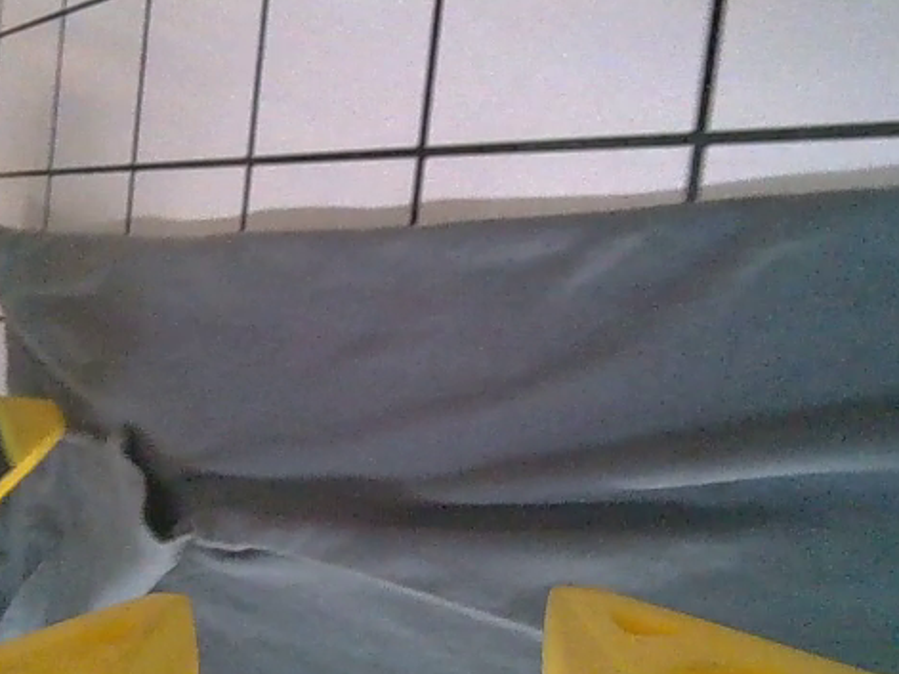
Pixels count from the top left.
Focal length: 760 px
Please report the distance between the lens and the grey cloth at pixel (388, 434).
28.0 cm
which way to nudge the arm for the grey cloth at pixel (388, 434), left or right
right
